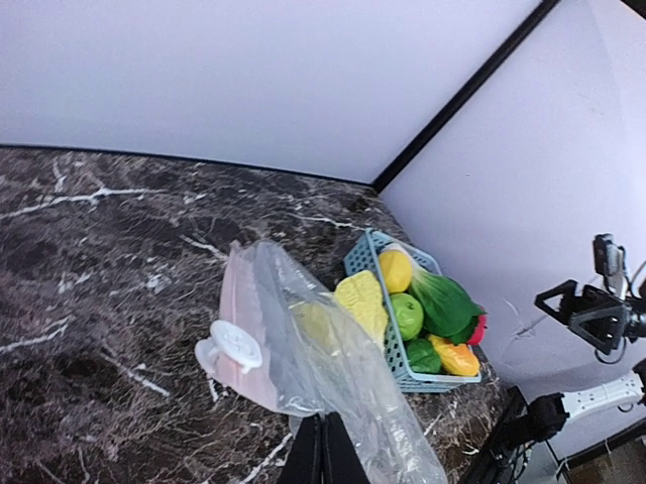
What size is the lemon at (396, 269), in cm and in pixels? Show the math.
Physical span ≈ 7.0 cm
Opposite edges: (392, 250), (401, 291)
Span in pixels = √((401 − 392)² + (291 − 250)²) = 42 px
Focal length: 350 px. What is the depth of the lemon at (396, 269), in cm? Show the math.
Depth = focal length × physical span ÷ span in pixels = 350 × 7.0 ÷ 42 = 58.3 cm
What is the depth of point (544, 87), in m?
0.704
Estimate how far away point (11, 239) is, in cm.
29.8
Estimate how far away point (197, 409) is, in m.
0.328
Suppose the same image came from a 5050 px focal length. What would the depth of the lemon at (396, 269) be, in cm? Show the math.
Depth = focal length × physical span ÷ span in pixels = 5050 × 7.0 ÷ 42 = 841.7 cm
